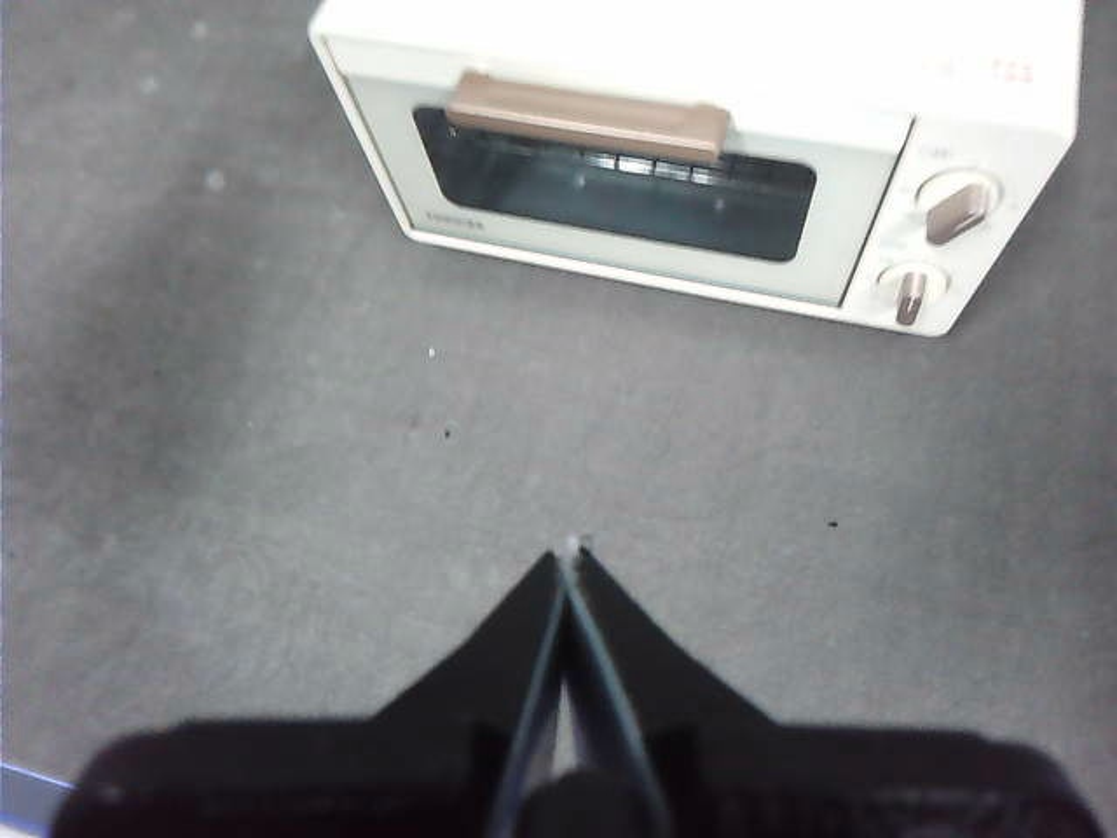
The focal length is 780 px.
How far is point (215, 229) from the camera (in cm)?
59.4
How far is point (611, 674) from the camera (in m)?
0.09
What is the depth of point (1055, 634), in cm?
44.2
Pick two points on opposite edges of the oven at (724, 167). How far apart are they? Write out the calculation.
True span: about 36.0 cm
Endpoints: (374, 167), (1053, 167)
Span in the image = 1053 - 374 = 679 px
